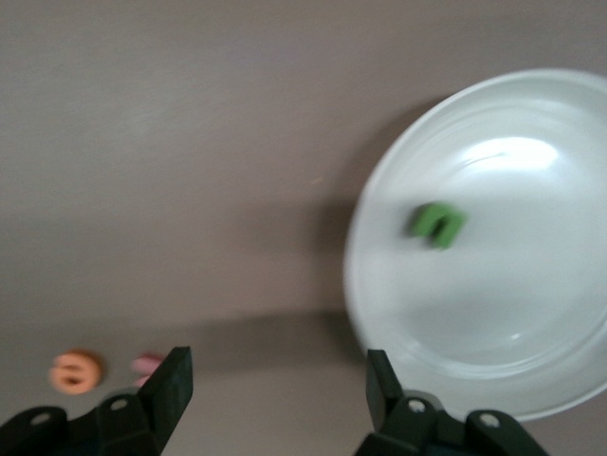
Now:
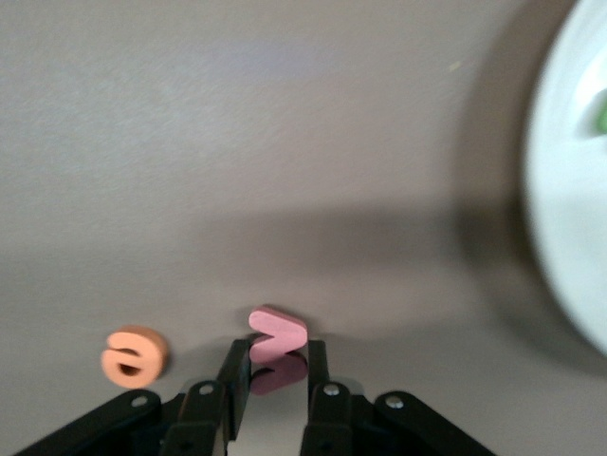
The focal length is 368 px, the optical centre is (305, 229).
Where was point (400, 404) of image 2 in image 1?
on the gripper
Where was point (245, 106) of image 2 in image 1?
[162, 200]
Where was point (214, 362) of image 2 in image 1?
[136, 377]
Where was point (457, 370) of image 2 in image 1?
[314, 392]
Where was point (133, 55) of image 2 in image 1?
[80, 159]
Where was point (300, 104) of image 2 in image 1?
[202, 201]
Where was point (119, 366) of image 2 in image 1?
[63, 378]
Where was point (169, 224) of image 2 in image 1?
[105, 279]
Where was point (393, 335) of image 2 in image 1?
[267, 365]
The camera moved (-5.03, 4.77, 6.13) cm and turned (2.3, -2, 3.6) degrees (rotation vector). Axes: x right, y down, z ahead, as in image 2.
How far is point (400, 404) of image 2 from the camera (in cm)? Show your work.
In image 1: it moves with the camera, so can't triangulate
Depth by eye ~ 10.7 cm
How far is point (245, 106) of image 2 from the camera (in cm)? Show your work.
In image 1: (162, 200)
Lens distortion: small
With the camera's turn undone = (162, 200) rotated by (-2.3, 2, -3.6) degrees = (176, 224)
Disparity in y = 224 - 106 = 118 px
Pixels from centre = 224 - 229 = -5 px
Depth = (focal length * move down - pixels from centre * move ahead) / disparity = (368 * 4.77 - (-5) * 6.13) / 118 = (1755.36 - (-30.65)) / 118 = 1786.01 / 118 = 15.1 cm
